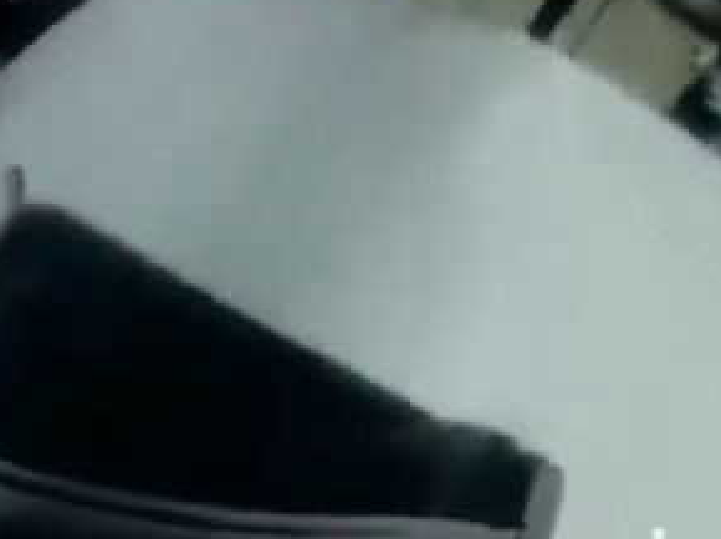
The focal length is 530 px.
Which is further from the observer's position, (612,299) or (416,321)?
(612,299)

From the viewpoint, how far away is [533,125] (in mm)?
418

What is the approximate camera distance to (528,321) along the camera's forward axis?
0.987 feet

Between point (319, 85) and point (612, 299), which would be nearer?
point (612, 299)

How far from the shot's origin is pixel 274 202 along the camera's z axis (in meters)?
0.312

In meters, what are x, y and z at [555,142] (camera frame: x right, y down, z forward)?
(0.154, -0.110, 0.413)

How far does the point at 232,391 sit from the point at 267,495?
0.051m

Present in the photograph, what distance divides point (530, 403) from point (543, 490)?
5.0cm

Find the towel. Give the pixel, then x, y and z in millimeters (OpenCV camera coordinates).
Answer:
(157, 438), at (-99, 68, 224)

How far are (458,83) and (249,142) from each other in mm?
190

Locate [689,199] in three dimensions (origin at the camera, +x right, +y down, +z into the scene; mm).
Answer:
(301, -79, 428)

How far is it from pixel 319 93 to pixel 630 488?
0.338m

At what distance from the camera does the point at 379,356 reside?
269 mm

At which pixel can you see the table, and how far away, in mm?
(481,192), 355 mm

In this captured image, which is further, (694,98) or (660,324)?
(694,98)

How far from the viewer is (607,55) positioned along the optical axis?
7.383 feet

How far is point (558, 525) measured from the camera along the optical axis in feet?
0.757

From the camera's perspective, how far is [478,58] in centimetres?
45.9

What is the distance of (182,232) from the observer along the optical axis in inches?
11.32
